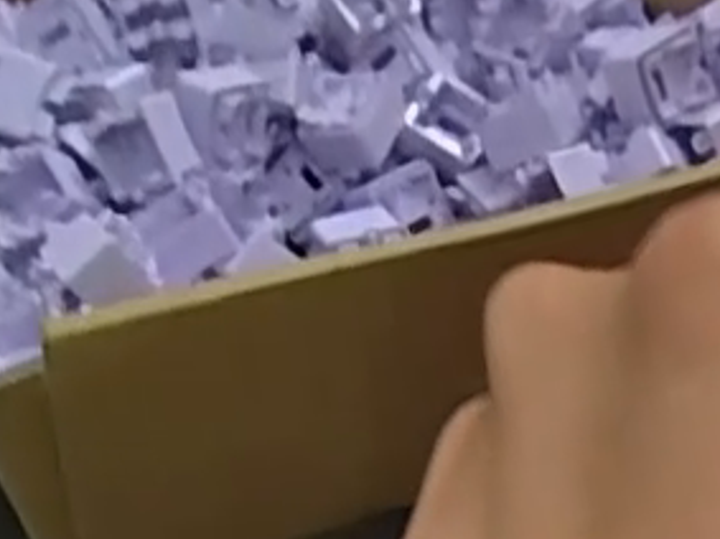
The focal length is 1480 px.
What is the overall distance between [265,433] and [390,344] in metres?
0.03

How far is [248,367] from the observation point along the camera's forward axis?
27.9cm

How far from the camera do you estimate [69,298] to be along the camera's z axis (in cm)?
28.4

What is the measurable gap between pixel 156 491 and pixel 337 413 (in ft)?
0.12

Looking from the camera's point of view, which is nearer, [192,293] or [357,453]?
[192,293]

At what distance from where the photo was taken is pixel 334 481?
303 millimetres

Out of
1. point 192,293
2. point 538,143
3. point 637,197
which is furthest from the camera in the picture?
point 538,143

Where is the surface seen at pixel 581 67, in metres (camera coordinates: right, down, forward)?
(0.055, -0.051, 0.370)

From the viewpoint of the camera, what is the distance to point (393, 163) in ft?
1.21

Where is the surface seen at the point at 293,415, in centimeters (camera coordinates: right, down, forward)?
(-1.3, 2.9, 29.0)

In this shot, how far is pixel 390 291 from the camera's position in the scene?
11.03 inches

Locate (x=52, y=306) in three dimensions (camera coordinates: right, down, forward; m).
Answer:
(-0.058, 0.007, 0.287)

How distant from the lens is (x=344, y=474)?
0.993 feet

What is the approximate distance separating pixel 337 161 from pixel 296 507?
9.7 centimetres

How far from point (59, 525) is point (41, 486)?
0.01 metres

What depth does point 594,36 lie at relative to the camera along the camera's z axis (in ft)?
1.23

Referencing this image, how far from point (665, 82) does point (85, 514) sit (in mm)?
162

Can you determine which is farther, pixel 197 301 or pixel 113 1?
pixel 113 1

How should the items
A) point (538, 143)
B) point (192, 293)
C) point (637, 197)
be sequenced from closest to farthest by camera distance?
1. point (192, 293)
2. point (637, 197)
3. point (538, 143)

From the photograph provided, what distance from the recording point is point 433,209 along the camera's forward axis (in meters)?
0.36

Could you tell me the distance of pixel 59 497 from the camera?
0.930 ft

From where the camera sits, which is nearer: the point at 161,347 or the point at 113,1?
the point at 161,347
